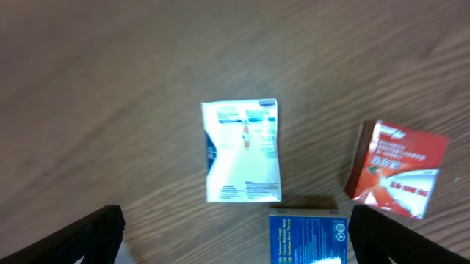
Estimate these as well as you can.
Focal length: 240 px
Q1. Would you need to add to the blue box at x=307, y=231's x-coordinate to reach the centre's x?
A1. no

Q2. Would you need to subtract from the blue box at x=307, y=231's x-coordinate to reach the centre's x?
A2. yes

